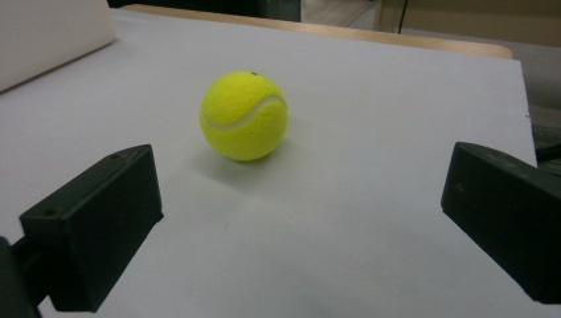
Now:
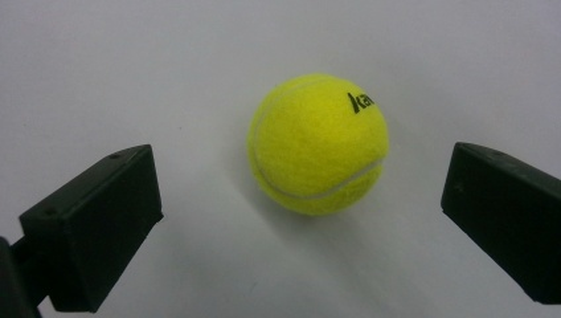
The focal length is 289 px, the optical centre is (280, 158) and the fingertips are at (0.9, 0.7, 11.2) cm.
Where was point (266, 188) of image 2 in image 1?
[215, 141]
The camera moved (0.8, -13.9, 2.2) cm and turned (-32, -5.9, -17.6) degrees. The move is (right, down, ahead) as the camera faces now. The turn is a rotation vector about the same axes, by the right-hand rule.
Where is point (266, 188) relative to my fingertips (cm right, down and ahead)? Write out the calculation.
Match in image 1: (215, 141)
Lens distortion: small
Corrected for the turn = (215, 141) rotated by (32, 5.9, 17.6) degrees = (273, -63)
Shift in y = -63 - 188 = -251 px
Pixels from centre = -63 - 158 = -221 px
Depth = (focal length * move down - pixels from centre * move ahead) / shift = (289 * (-13.9) - (-221) * 2.2) / (-251) = (-4017.1 - (-486.2)) / (-251) = -3530.9 / (-251) = 14.1 cm
Right of the camera = (x - centre x) * depth / focal length = (266 - 280) * 14.1 / 289 = -0.7 cm
Down from the camera = (y - centre y) * depth / focal length = (188 - 158) * 14.1 / 289 = 1.5 cm
Offset = (right, down, depth) - fingertips = (-0.7, 1.5, 14.1) - (0.9, 0.7, 11.2) = (-1.6, 0.8, 2.9) cm
Would closing now pinch that exact spot? no
